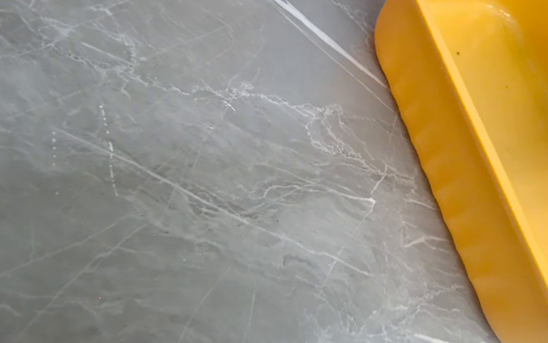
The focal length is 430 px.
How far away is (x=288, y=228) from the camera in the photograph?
0.211 m

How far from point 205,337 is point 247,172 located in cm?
7.0

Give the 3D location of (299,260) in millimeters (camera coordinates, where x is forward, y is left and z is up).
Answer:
(206, -13, -39)

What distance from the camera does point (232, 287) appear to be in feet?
0.647

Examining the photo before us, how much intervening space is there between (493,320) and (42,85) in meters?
0.233

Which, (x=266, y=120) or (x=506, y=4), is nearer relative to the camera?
(x=266, y=120)

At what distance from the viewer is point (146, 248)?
0.644 feet

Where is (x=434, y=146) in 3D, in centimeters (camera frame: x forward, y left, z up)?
(21.2, -8.4, 1.2)

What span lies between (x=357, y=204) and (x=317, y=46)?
0.092m

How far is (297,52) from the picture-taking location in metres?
0.246

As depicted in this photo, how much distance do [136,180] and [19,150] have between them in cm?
4.4

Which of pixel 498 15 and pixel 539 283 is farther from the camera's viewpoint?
pixel 498 15

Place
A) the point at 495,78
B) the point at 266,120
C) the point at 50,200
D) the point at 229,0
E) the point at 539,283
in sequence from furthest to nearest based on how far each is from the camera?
the point at 495,78 > the point at 229,0 > the point at 266,120 > the point at 50,200 > the point at 539,283

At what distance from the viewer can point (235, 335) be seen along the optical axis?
191mm

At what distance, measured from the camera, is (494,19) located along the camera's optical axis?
0.290 m

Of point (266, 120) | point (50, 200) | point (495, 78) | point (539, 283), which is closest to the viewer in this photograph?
point (539, 283)

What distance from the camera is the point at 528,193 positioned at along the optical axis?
24.7cm

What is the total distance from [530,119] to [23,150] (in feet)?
0.944

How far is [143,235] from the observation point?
19.8 cm

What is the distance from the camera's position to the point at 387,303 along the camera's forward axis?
8.16 inches

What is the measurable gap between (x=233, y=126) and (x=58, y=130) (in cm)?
7.2

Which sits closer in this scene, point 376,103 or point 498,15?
point 376,103

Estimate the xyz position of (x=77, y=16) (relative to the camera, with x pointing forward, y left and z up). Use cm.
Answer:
(22.5, 9.0, 7.0)
